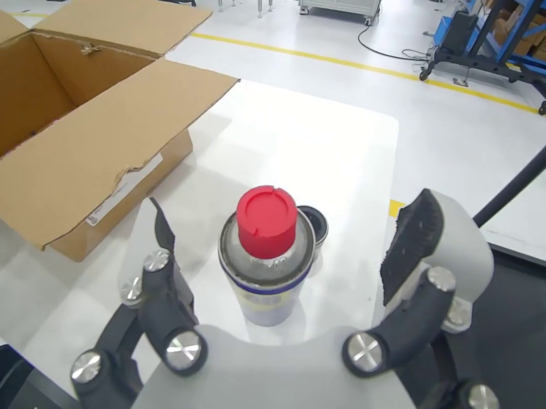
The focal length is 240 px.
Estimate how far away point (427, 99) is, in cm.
177.9
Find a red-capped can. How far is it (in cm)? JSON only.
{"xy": [266, 252], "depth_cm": 12.9}
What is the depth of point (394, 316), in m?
0.067
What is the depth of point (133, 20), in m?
0.337
